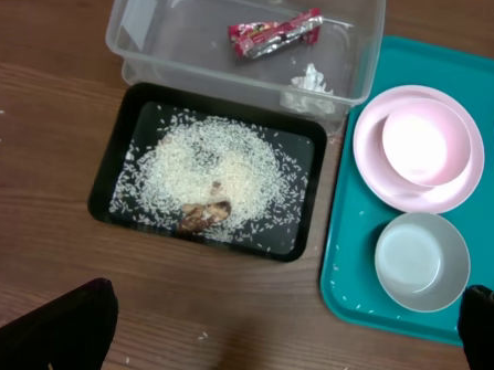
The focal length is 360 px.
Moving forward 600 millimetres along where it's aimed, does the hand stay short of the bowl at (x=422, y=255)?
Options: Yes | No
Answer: No
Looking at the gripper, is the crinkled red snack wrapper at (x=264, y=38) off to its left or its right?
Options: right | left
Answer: left
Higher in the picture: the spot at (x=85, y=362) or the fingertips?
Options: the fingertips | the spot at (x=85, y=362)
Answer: the fingertips
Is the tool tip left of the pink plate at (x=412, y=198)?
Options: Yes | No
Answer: Yes
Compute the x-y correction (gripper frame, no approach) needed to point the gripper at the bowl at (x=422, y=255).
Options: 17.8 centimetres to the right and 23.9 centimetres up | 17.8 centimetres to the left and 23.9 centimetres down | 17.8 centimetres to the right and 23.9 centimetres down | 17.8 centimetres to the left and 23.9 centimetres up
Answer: 17.8 centimetres to the right and 23.9 centimetres down
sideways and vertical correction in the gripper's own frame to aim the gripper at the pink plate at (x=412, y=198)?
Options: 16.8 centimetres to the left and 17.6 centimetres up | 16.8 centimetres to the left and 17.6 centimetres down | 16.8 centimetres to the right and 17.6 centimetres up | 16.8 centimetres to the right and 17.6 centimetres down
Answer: 16.8 centimetres to the right and 17.6 centimetres down
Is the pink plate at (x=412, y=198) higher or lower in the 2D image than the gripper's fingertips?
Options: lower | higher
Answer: higher
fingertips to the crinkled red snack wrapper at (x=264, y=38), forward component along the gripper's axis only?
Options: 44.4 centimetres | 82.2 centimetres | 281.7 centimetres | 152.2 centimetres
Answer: 44.4 centimetres
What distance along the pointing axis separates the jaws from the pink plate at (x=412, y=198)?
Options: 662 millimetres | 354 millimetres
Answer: 354 millimetres
